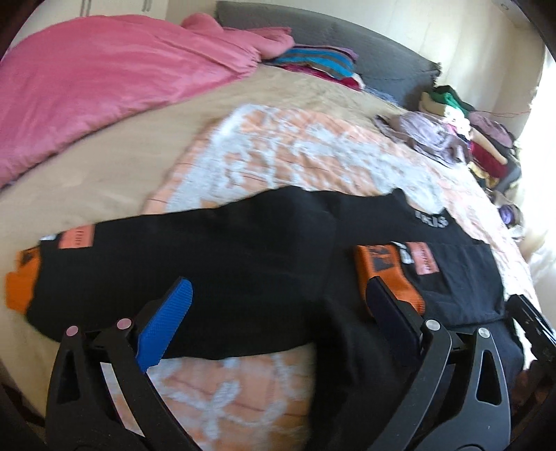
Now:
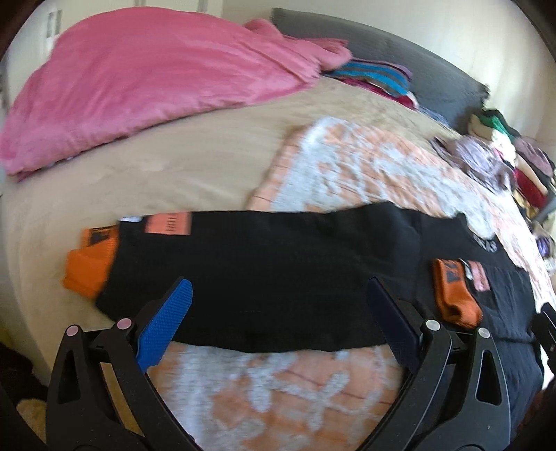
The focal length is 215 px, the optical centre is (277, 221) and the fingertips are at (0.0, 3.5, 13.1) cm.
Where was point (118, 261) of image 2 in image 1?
[41, 278]
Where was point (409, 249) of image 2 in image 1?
[319, 237]
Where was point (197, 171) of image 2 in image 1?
[108, 181]
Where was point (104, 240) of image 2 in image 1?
[30, 260]
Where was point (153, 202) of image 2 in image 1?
[69, 218]
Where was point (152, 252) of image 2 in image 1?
[65, 266]
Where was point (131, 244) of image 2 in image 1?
[50, 261]
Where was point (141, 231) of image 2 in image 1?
[56, 247]
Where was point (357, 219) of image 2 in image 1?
[250, 210]
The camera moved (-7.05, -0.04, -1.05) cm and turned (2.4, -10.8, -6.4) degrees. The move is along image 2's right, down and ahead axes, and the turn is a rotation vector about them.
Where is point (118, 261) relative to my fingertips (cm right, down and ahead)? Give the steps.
In image 1: (41, 278)
Lens distortion: too large to triangulate
Depth ≈ 15.2 cm
Right of the camera ≈ -14.3 cm
Down from the camera ≈ 3.6 cm
From the fingertips = (right, down, depth) − fingertips = (-14.3, 3.6, 15.2) − (0.0, 3.5, 13.1) = (-14.3, 0.1, 2.1) cm
Between the fingers? no
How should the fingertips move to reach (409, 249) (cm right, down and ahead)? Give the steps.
In image 1: (319, 237)
Lens distortion: too large to triangulate
Depth ≈ 20.3 cm
Right of the camera ≈ 14.5 cm
Down from the camera ≈ 3.2 cm
From the fingertips = (right, down, depth) − fingertips = (14.5, 3.2, 20.3) − (0.0, 3.5, 13.1) = (14.5, -0.3, 7.2) cm
Between the fingers? no
